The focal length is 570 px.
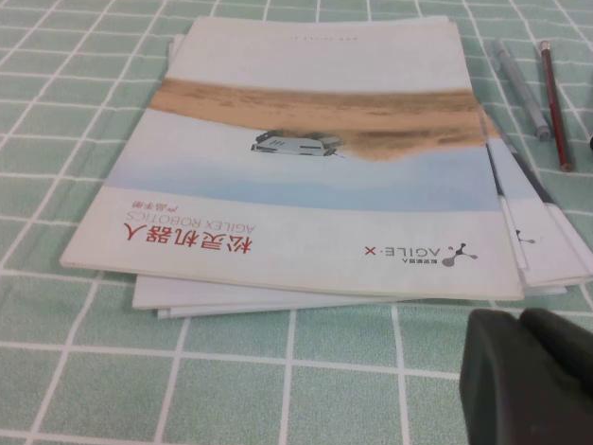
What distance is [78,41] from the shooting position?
51.8 centimetres

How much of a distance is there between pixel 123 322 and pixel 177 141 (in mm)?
146

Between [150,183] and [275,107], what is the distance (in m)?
0.11

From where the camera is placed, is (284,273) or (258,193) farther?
(258,193)

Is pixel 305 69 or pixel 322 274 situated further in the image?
pixel 305 69

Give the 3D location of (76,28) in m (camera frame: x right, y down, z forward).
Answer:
(-0.203, -0.179, 0.539)

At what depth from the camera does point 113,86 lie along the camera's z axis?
45.8 cm

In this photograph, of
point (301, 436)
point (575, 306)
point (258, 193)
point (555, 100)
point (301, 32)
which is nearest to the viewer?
point (301, 436)

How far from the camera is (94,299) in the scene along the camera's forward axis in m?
0.29

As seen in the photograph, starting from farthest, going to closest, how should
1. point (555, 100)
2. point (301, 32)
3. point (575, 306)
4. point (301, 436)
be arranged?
point (301, 32) → point (555, 100) → point (575, 306) → point (301, 436)

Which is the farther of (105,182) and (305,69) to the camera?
(305,69)

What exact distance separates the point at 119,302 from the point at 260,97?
0.20 meters

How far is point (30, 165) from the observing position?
383 mm

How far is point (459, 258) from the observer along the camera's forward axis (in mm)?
291

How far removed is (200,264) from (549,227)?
0.606 ft

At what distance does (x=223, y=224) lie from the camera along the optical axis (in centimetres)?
32.2

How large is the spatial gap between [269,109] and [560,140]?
19.7 cm

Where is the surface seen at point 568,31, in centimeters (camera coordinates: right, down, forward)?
(23.8, -16.7, 50.7)

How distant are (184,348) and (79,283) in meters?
0.07

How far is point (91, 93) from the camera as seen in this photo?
1.480ft

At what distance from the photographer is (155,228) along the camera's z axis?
321mm

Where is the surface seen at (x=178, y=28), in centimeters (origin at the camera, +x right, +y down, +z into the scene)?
(-10.8, -17.8, 53.4)

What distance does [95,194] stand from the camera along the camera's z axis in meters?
0.36
